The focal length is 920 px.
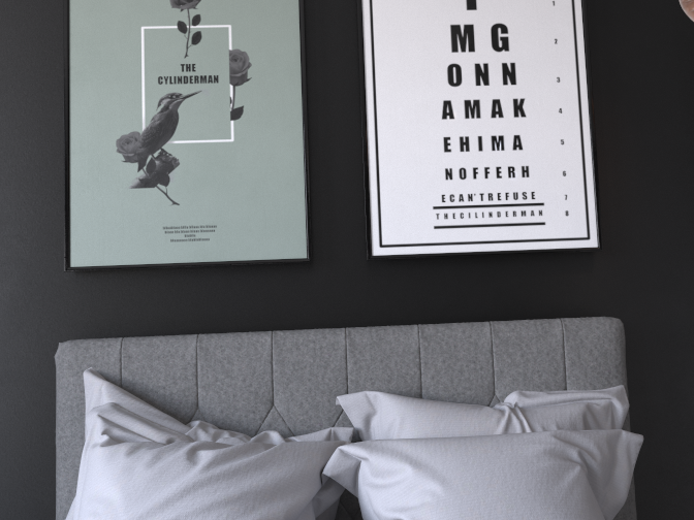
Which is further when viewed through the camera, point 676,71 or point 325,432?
point 676,71

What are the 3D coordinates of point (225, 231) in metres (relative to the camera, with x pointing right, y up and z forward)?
(-0.39, 0.09, 3.02)

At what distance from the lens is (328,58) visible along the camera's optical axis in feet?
10.2

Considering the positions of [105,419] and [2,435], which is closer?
[105,419]

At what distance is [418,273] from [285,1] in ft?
3.36

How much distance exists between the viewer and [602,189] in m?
3.09

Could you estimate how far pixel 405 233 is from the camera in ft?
9.91

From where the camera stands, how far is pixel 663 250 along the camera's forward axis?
10.1 feet

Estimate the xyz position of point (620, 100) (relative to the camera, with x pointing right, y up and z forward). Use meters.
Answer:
(0.95, 0.55, 3.11)

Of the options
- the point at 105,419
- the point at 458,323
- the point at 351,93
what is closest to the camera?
the point at 105,419

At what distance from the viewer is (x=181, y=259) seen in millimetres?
3010

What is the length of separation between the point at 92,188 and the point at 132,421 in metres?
0.82

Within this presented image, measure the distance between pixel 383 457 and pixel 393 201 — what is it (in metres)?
0.93

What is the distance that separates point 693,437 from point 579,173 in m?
0.96

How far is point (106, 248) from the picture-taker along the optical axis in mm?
3011

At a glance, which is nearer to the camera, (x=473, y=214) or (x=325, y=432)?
(x=325, y=432)

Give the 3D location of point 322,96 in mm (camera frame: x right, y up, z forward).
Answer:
(-82, 557, 3107)

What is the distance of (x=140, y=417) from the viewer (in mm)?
2687

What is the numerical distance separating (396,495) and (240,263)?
99 centimetres

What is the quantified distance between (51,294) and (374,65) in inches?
51.2

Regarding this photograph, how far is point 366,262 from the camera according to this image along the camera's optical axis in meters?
3.06

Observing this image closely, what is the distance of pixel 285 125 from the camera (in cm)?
305

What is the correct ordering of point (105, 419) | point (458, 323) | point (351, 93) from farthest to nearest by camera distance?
point (351, 93) > point (458, 323) > point (105, 419)
